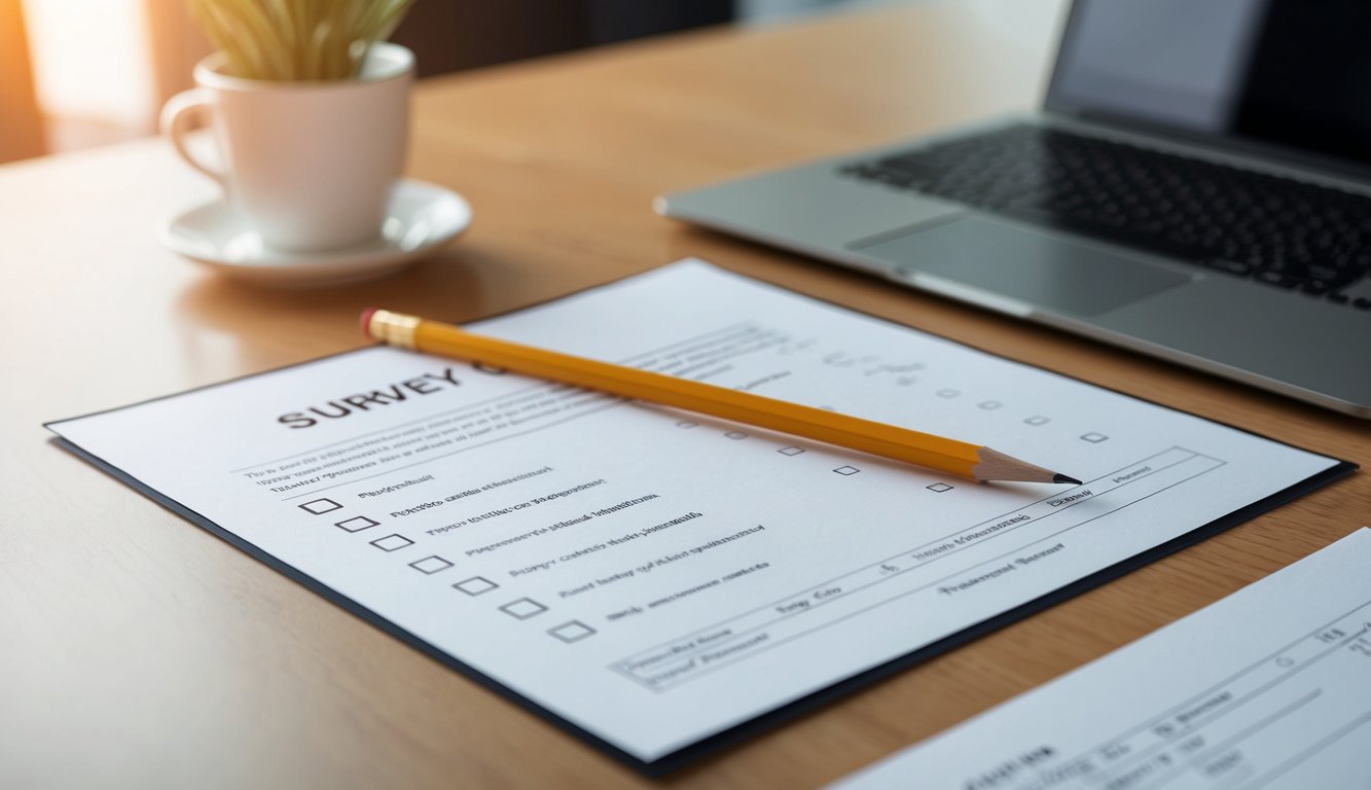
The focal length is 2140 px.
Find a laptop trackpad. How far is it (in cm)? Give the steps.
Location: (1024, 266)
Edges: (855, 245), (1189, 280)
Apparent size = sqrt((1189 - 855)^2 + (280 - 245)^2) = 336 px
Physical size ≈ 11.7 cm
Depth = focal length * physical size / apparent size = 2140 * 11.7 / 336 = 74.5 cm
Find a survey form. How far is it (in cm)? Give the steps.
Location: (684, 501)
Edges: (61, 434), (1337, 472)
Apparent size = sqrt((1337 - 61)^2 + (472 - 434)^2) = 1277 px
Physical size ≈ 36.2 cm
Depth = focal length * physical size / apparent size = 2140 * 36.2 / 1277 = 60.7 cm
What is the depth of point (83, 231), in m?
0.825
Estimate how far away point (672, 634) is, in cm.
54.7
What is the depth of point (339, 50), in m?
0.747
